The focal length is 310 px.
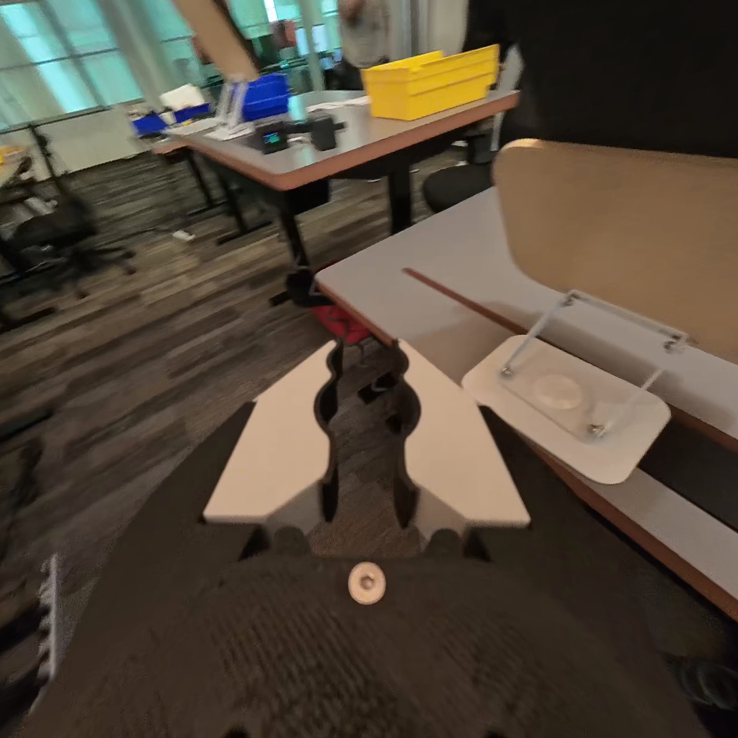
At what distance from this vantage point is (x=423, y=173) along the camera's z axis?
3460 mm

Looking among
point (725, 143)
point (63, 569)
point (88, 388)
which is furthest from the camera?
point (88, 388)

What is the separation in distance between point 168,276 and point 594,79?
3016 millimetres

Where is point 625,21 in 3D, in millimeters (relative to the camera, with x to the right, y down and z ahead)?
(153, -208, 185)

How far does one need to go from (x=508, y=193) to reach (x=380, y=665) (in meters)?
0.475

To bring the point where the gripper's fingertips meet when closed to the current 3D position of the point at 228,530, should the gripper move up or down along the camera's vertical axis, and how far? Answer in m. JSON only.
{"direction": "down", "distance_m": 0.046}

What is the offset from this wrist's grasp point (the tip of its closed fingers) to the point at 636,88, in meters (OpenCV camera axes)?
(0.186, -0.180, 0.062)

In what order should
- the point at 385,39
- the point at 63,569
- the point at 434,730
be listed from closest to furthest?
the point at 434,730
the point at 63,569
the point at 385,39

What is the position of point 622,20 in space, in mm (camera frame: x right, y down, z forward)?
(152, -209, 185)

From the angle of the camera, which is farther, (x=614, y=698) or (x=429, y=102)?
(x=429, y=102)

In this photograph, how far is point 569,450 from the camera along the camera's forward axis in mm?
391

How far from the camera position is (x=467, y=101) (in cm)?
86.0

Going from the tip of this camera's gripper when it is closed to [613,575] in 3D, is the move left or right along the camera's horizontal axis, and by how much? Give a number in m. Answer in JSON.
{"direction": "right", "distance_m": 0.043}

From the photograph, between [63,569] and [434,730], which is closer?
[434,730]

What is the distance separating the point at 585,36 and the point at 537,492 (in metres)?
0.303

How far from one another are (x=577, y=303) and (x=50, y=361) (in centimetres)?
277.3

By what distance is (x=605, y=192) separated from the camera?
0.303m

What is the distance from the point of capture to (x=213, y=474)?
0.072 metres

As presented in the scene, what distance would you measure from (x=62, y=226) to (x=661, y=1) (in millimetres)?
3404

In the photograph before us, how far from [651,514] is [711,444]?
134mm

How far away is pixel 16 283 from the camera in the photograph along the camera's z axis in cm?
281.4

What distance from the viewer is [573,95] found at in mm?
250

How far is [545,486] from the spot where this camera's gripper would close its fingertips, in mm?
101

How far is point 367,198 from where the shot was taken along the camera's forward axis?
10.429ft

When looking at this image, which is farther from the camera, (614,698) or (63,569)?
(63,569)

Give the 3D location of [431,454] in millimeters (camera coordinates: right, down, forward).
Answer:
(15, 21, 77)

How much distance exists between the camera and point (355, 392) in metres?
1.462
